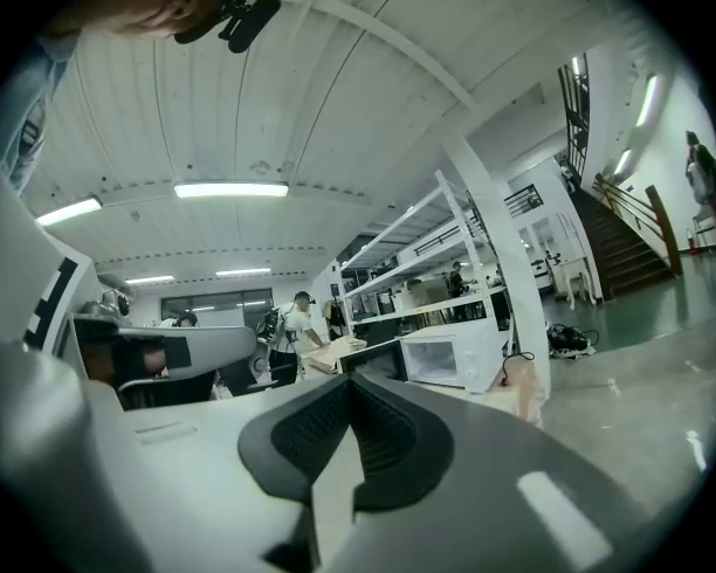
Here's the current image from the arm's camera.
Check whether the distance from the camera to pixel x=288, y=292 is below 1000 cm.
yes
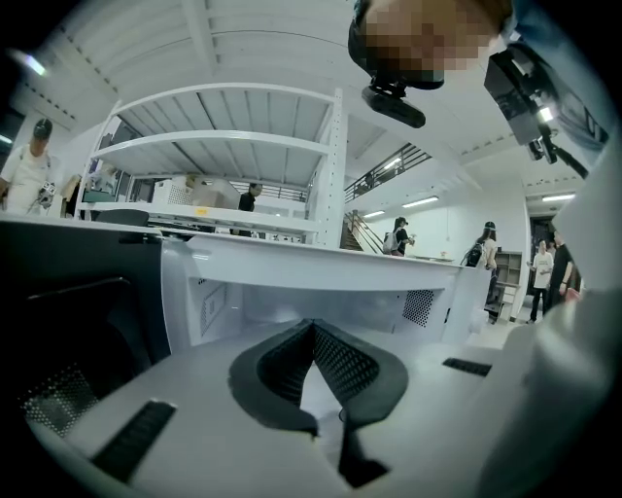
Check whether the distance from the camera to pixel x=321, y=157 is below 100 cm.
yes
